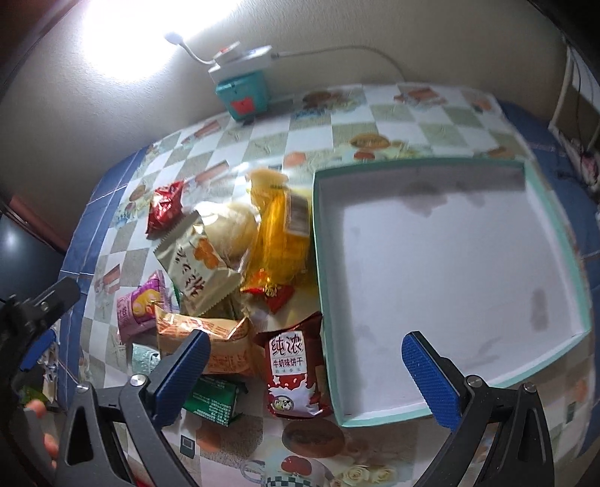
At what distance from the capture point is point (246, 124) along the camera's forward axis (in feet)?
1.175

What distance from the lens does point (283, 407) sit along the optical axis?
0.145 metres

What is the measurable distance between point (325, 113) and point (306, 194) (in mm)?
212

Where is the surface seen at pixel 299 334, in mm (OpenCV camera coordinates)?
(-3, 50, 159)

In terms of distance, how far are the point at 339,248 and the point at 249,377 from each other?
146 mm

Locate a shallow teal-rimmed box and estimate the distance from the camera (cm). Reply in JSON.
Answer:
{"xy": [443, 277], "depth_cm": 18.2}

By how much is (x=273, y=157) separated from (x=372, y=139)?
140 mm

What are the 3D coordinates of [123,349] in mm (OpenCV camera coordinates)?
(-247, 116, 227)

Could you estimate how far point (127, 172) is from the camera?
1.395ft

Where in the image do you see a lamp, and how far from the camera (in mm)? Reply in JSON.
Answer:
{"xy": [244, 87], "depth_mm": 298}

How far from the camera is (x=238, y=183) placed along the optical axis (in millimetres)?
288

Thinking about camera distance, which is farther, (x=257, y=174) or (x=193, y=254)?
(x=257, y=174)

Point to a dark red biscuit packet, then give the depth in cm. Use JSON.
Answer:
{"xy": [291, 365], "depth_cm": 15.4}

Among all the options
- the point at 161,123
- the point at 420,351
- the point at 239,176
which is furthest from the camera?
the point at 161,123

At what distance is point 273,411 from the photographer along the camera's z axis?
150 mm

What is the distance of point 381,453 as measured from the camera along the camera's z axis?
0.443ft

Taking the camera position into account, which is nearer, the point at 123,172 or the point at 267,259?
the point at 267,259

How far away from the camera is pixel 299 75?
337 millimetres

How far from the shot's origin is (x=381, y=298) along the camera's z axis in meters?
0.189

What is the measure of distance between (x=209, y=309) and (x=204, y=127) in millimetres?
414
